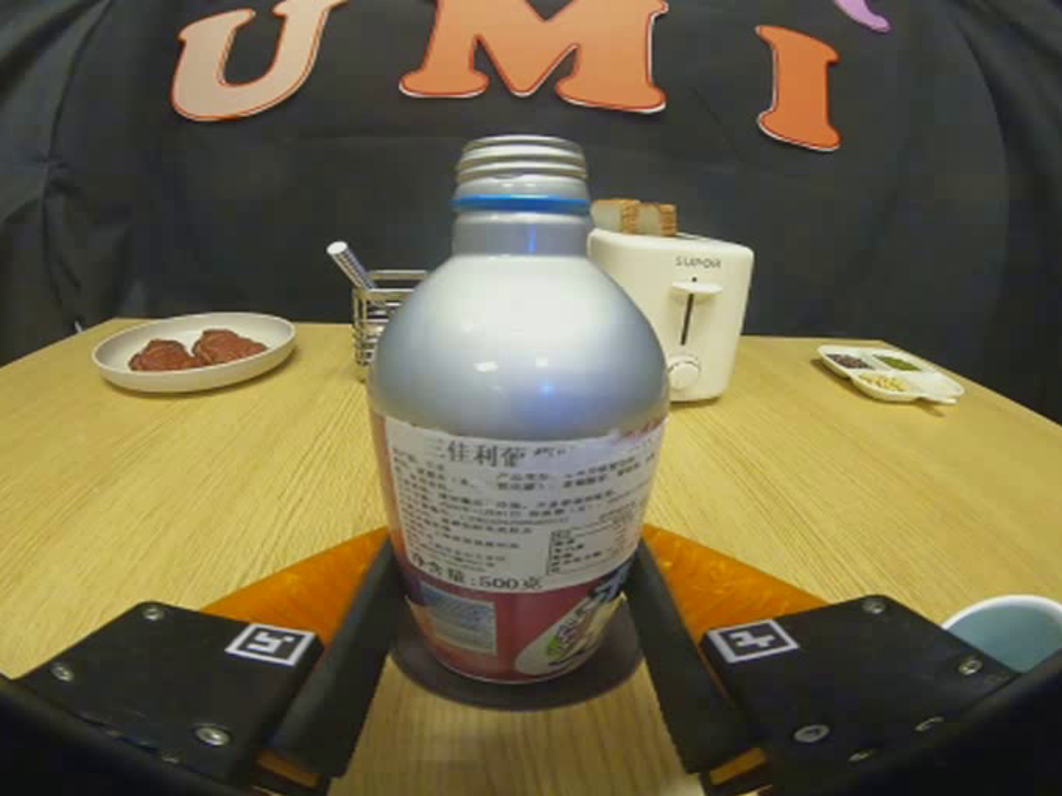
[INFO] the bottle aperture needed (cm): 6.3
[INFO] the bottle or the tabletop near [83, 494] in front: bottle
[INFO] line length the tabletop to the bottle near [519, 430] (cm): 31.1
